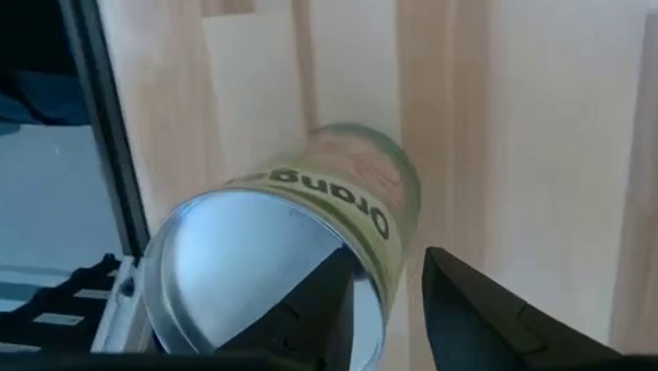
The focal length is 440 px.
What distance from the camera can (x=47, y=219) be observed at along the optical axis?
1.25m

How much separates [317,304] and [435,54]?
13.0 centimetres

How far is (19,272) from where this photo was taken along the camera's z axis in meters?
1.34

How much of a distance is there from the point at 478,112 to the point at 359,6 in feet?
0.21

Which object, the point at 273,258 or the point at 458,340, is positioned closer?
the point at 458,340

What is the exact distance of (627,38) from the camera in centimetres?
15.0

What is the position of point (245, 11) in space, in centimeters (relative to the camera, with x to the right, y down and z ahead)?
(-3.6, -7.6, 19.2)

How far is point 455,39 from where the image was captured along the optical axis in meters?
0.17

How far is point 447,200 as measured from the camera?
7.31 inches

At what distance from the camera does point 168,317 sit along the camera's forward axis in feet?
0.37

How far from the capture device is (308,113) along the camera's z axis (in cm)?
19.5

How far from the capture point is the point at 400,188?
0.486 feet

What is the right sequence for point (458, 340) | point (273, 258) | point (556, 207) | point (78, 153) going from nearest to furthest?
point (458, 340)
point (273, 258)
point (556, 207)
point (78, 153)

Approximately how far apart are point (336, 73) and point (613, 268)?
0.461ft

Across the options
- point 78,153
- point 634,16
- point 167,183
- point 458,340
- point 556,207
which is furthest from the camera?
point 78,153

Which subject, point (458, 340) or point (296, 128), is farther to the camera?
point (296, 128)

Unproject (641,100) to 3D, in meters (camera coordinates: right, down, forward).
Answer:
(0.114, -0.031, 0.153)

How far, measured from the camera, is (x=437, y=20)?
168 mm

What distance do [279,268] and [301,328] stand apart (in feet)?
0.13

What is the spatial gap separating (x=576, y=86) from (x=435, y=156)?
0.193 feet

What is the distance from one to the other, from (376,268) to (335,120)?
0.346 ft

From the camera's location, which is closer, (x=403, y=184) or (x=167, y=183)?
(x=403, y=184)

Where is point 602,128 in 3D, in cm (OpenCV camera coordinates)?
(10.4, -2.2, 15.9)
